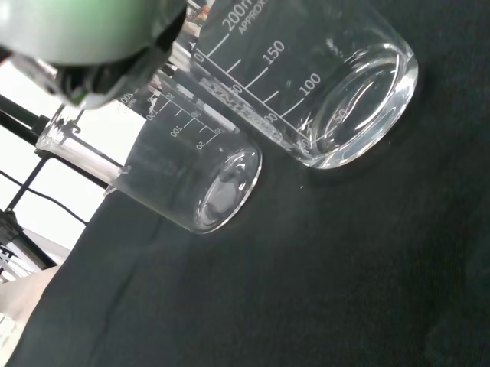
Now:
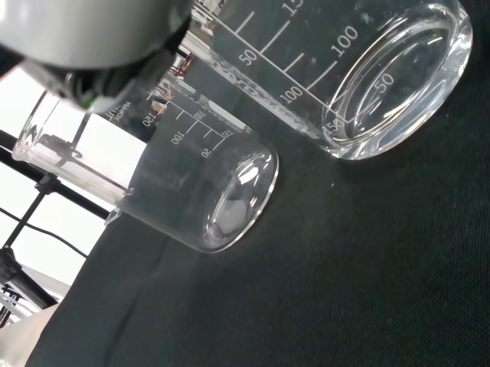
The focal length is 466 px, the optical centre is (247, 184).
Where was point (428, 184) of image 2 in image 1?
[366, 198]
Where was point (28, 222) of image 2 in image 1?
[30, 187]
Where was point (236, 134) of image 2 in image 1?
[227, 131]
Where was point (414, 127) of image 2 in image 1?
[366, 147]
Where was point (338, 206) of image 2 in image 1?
[303, 206]
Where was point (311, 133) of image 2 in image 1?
[285, 145]
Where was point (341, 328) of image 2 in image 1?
[295, 302]
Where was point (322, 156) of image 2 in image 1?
[296, 161]
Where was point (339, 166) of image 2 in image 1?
[309, 172]
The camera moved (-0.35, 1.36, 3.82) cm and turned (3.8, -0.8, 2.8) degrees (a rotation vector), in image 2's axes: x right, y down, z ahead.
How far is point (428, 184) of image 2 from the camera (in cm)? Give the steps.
In image 1: (366, 198)
Lens distortion: small
Without the rotation = (366, 198) rotated by (-3.8, 0.8, -2.8) degrees = (375, 223)
Parallax in x = 375 - 428 = -53 px
Pixels from centre = 375 - 247 = 128 px
Depth = (focal length * move right - pixels from centre * move ahead) / parallax = (466 * (-0.35) - 128 * 3.82) / (-53) = (-163.1 - 488.96) / (-53) = -652.06 / (-53) = 12.3 cm
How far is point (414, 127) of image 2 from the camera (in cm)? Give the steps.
In image 1: (366, 147)
Lens distortion: small
Without the rotation = (366, 147) rotated by (-3.8, 0.8, -2.8) degrees = (371, 172)
Parallax in y = 172 - 127 = 45 px
Pixels from centre = 172 - 184 = -12 px
Depth = (focal length * move down - pixels from centre * move ahead) / parallax = (466 * 1.36 - (-12) * 3.82) / 45 = (633.76 - (-45.84)) / 45 = 679.6 / 45 = 15.1 cm
